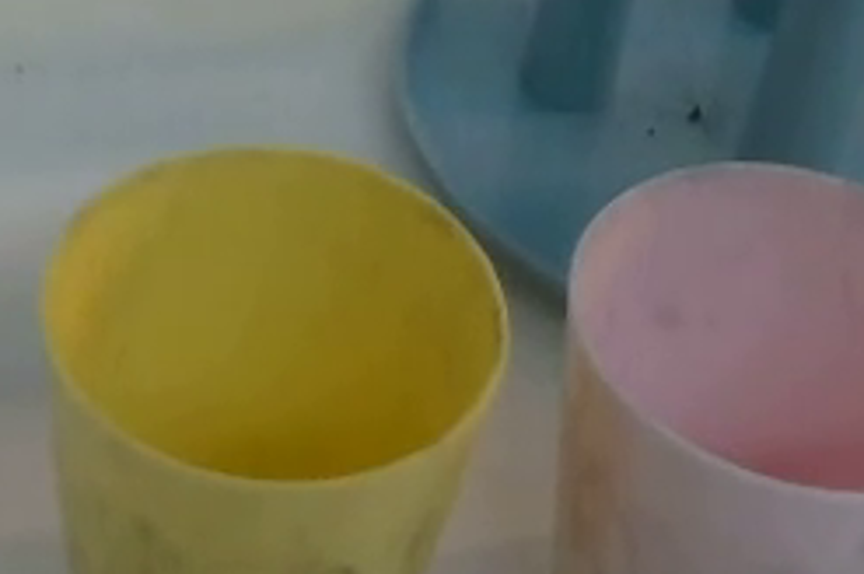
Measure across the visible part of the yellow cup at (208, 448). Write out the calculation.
Physical size ~ 6.6 cm
Endpoints: (58, 460), (477, 429)
Size in the image = sqrt((477 - 58)**2 + (460 - 429)**2) = 420 px
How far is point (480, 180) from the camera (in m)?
0.495
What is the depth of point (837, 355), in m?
0.380
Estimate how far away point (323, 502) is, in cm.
31.0
